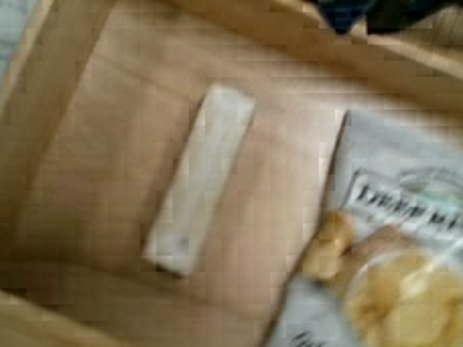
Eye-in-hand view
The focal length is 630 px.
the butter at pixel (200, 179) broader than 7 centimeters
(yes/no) No.
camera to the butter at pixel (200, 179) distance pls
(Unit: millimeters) 378 millimeters.
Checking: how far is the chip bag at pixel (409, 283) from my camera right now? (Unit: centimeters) 36.1 centimeters.
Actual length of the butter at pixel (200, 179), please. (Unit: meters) 0.117 meters.
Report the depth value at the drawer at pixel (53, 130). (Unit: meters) 0.409 meters.
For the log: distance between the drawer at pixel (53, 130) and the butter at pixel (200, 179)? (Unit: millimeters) 107 millimeters.
